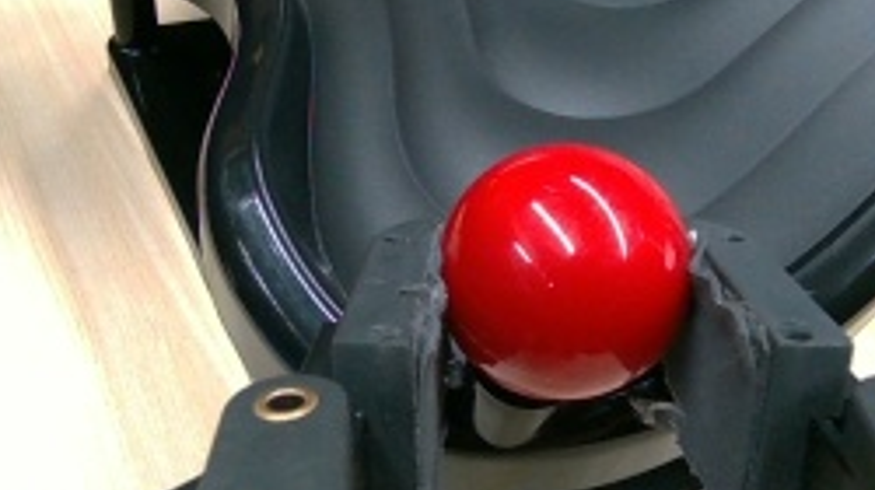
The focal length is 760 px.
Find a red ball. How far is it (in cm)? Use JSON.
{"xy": [565, 229], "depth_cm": 8.5}
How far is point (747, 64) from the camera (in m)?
0.15
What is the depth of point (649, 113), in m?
0.15
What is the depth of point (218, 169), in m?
0.14
